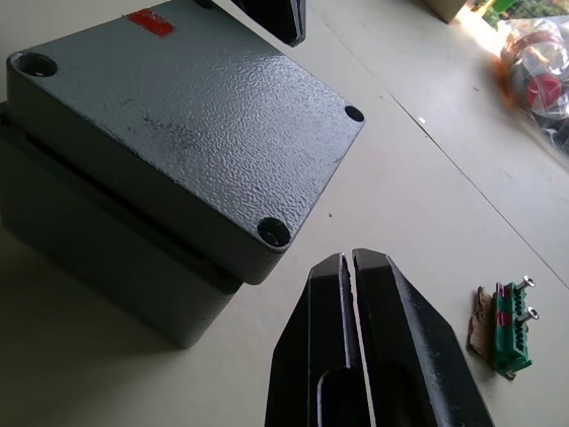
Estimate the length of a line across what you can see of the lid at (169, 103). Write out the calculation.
Real size ≈ 6.9 cm
Edge pixels: (72, 34), (312, 205)
Size in pixels = sqrt((312 - 72)^2 + (205 - 34)^2) = 295 px
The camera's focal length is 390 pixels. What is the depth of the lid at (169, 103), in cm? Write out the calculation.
Distance from the camera = focal length * real size / size in pixels = 390 * 6.9 / 295 = 9.1 cm
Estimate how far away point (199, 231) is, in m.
0.088
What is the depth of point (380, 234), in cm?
21.3
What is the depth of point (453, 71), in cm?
42.3
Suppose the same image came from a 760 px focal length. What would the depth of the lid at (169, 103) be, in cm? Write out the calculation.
Distance from the camera = focal length * real size / size in pixels = 760 * 6.9 / 295 = 17.8 cm
